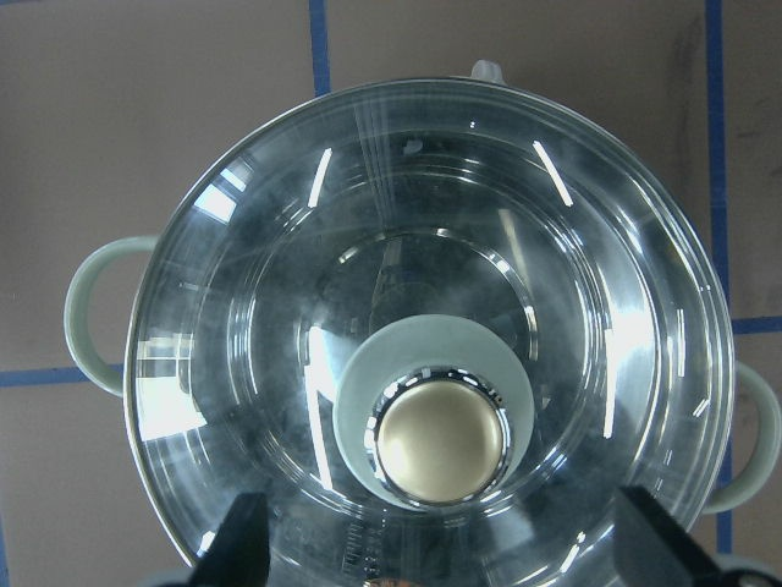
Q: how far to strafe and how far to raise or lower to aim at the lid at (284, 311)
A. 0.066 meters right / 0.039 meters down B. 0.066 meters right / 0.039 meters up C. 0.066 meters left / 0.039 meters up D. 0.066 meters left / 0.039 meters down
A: C
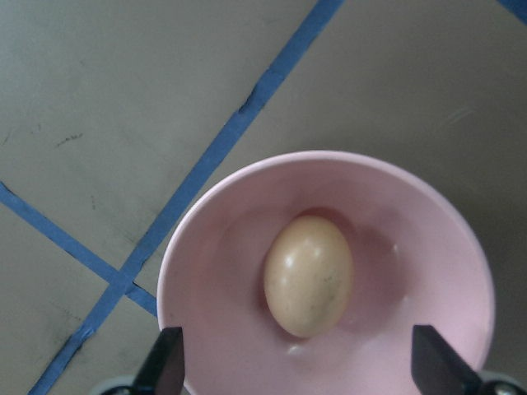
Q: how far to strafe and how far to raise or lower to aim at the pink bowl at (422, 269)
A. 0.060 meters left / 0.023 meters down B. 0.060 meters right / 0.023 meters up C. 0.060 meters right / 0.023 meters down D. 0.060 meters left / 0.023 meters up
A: B
